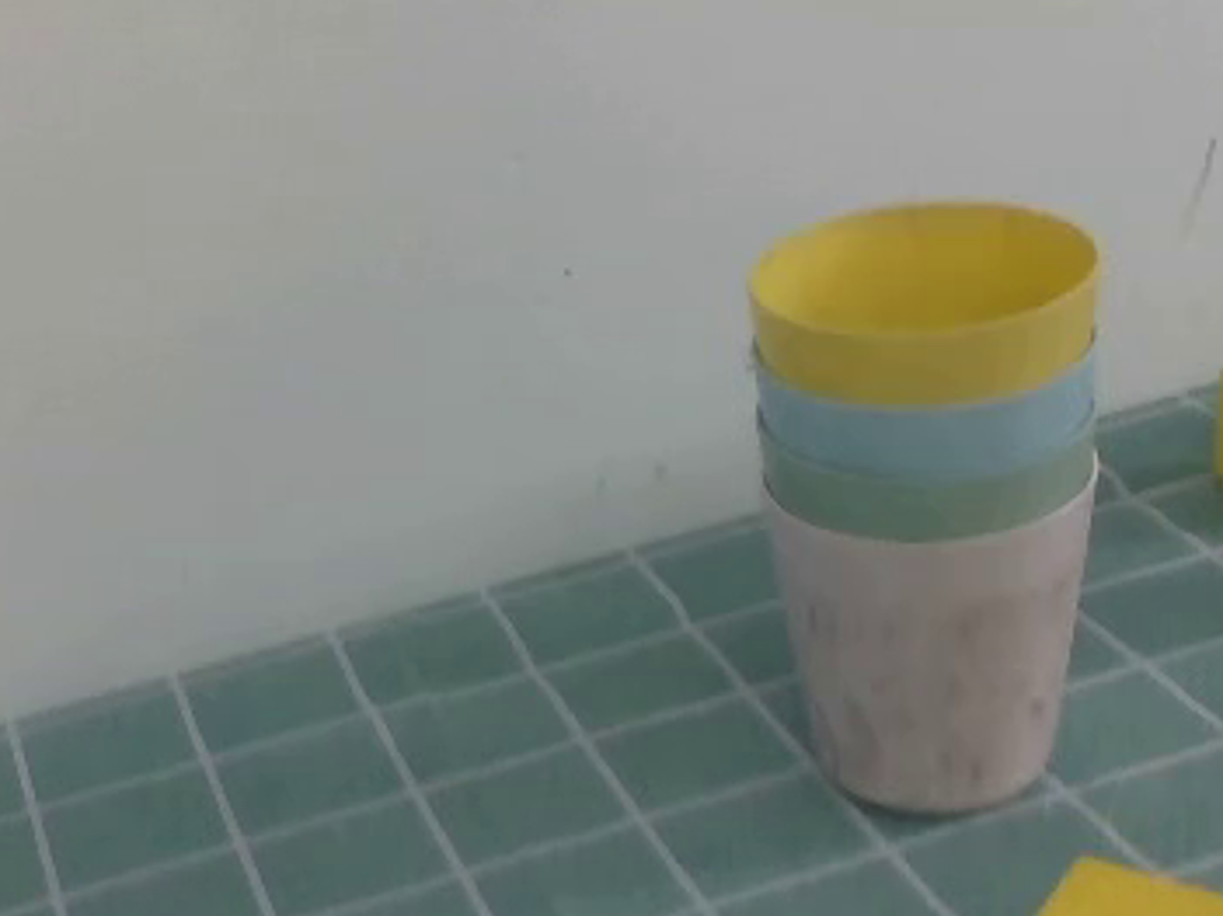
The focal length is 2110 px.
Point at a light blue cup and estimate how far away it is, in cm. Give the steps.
Location: (994, 437)
Edge pixels: (761, 415), (1092, 412)
Span in the image = √((1092 - 761)² + (415 - 412)²) = 331 px
Physical span ≈ 7.6 cm
Depth = focal length · physical span / span in the image = 2110 · 7.6 / 331 = 48.4 cm
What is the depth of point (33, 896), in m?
0.57
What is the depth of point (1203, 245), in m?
0.72
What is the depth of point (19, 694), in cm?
65.4
